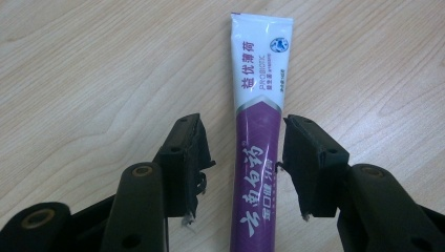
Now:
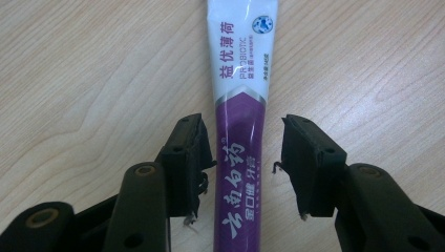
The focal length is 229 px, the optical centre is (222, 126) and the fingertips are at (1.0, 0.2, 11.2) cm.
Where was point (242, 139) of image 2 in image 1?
[260, 142]
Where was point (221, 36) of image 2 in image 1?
[243, 53]
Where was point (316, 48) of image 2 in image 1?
[325, 67]
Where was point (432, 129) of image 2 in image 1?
[432, 143]
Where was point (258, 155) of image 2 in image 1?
[275, 158]
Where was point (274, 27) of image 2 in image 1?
[289, 48]
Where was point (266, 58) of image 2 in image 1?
[282, 73]
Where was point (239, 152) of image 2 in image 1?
[258, 154]
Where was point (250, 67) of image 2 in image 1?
[268, 80]
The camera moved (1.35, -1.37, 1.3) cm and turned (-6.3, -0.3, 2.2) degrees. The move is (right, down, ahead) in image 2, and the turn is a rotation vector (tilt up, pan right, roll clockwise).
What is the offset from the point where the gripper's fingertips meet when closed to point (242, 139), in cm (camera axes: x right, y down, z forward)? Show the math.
Match in image 1: (260, 142)
Lens distortion: small
Corrected for the turn = (260, 142) rotated by (6.3, 0.3, -2.2) degrees = (261, 115)
Parallax in y = 115 − 139 = -24 px
Pixels from centre = 115 − 126 = -11 px
Depth = (focal length × move down − pixels from centre × move ahead) / parallax = (229 × (-1.37) − (-11) × 1.3) / (-24) = (-313.73 − (-14.3)) / (-24) = -299.43 / (-24) = 12.5 cm
Right of the camera = (x − centre x) × depth / focal length = (242 − 222) × 12.5 / 229 = 1.1 cm
Down from the camera = (y − centre y) × depth / focal length = (139 − 126) × 12.5 / 229 = 0.7 cm
Offset = (right, down, depth) − fingertips = (1.1, 0.7, 12.5) − (1.0, 0.2, 11.2) = (0.1, 0.5, 1.3) cm
Between the fingers? maybe
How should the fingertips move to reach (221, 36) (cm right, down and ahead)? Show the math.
Match in image 1: (243, 53)
Lens distortion: small
Corrected for the turn = (243, 53) rotated by (6.3, 0.3, -2.2) degrees = (242, 23)
Parallax in x = 242 − 221 = 21 px
Pixels from centre = 242 − 222 = 20 px
Depth = (focal length × move right − pixels from centre × move ahead) / parallax = (229 × 1.35 − 20 × 1.3) / 21 = (309.15 − 26) / 21 = 283.15 / 21 = 13.5 cm
Right of the camera = (x − centre x) × depth / focal length = (221 − 222) × 13.5 / 229 = -0.1 cm
Down from the camera = (y − centre y) × depth / focal length = (36 − 126) × 13.5 / 229 = -5.3 cm
Offset = (right, down, depth) − fingertips = (-0.1, -5.3, 13.5) − (1.0, 0.2, 11.2) = (-1.1, -5.5, 2.3) cm
Between the fingers? no
